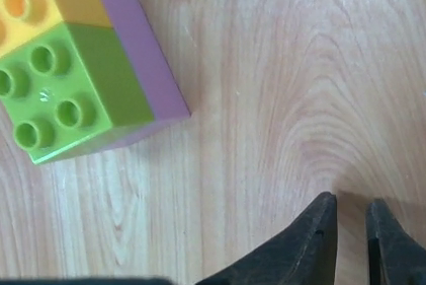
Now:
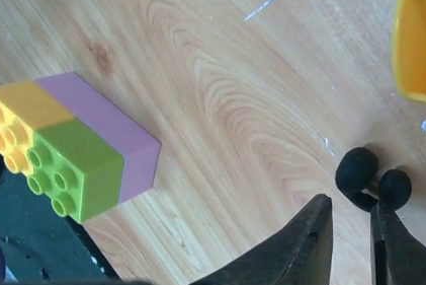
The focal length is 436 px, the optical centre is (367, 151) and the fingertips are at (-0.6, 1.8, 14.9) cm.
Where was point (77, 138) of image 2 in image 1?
[111, 60]
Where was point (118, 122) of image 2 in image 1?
[155, 60]
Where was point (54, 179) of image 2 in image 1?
[58, 106]
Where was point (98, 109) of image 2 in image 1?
[139, 32]
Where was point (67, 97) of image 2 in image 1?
out of view
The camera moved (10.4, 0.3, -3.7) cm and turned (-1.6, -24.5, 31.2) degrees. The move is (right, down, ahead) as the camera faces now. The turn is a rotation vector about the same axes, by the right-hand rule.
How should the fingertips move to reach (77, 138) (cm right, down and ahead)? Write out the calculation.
Same point in image 1: (111, 60)
Lens distortion: small
Corrected for the turn = (111, 60) rotated by (1.6, 24.5, -31.2) degrees = (303, 142)
Shift in x = 303 - 77 = 226 px
Pixels from centre = 303 - 367 = -64 px
Depth = (focal length * move right - pixels from centre * move ahead) / shift = (436 * 10.4 - (-64) * (-3.7)) / 226 = (4534.4 - 236.8) / 226 = 4297.6 / 226 = 19.0 cm
Right of the camera ~ -12.8 cm
Down from the camera ~ -0.6 cm
From the fingertips = (right, down, depth) - fingertips = (-12.8, -0.6, 19.0) - (-0.6, 1.8, 14.9) = (-12.2, -2.4, 4.1) cm
Would closing now pinch that exact spot? no
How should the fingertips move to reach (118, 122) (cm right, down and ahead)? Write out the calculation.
Same point in image 1: (155, 60)
Lens distortion: small
Corrected for the turn = (155, 60) rotated by (1.6, 24.5, -31.2) degrees = (331, 122)
Shift in x = 331 - 118 = 213 px
Pixels from centre = 331 - 367 = -36 px
Depth = (focal length * move right - pixels from centre * move ahead) / shift = (436 * 10.4 - (-36) * (-3.7)) / 213 = (4534.4 - 133.2) / 213 = 4401.2 / 213 = 20.7 cm
Right of the camera = (x - centre x) * depth / focal length = (118 - 367) * 20.7 / 436 = -11.8 cm
Down from the camera = (y - centre y) * depth / focal length = (122 - 151) * 20.7 / 436 = -1.4 cm
From the fingertips = (right, down, depth) - fingertips = (-11.8, -1.4, 20.7) - (-0.6, 1.8, 14.9) = (-11.2, -3.2, 5.8) cm
Would closing now pinch that exact spot? no
